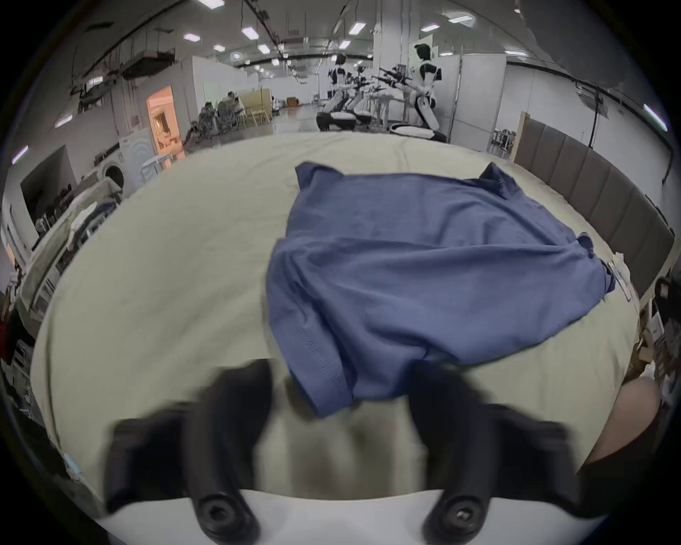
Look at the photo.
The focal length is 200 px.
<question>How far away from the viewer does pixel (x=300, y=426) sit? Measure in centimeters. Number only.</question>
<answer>9.7</answer>
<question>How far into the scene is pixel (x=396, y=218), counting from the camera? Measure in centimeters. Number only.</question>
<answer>24.2</answer>
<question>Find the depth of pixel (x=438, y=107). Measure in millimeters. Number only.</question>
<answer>2561</answer>
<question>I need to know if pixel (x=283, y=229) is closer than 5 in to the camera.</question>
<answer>Nope</answer>
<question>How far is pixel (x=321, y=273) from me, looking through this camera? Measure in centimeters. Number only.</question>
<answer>18.0</answer>
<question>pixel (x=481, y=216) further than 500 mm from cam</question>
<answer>Nope</answer>
